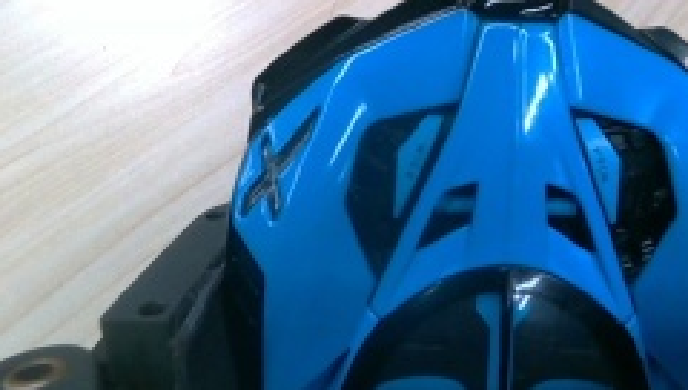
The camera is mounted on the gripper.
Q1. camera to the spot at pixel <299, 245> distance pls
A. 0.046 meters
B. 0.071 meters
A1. B

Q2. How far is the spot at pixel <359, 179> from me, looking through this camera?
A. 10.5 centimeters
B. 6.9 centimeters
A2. B

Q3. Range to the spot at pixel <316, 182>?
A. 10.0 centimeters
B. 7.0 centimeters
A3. B

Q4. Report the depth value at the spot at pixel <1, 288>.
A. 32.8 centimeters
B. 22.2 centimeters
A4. B

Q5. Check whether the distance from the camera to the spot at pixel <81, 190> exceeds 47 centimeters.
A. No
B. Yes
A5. A

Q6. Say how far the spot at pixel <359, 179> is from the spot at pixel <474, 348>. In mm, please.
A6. 22 millimeters

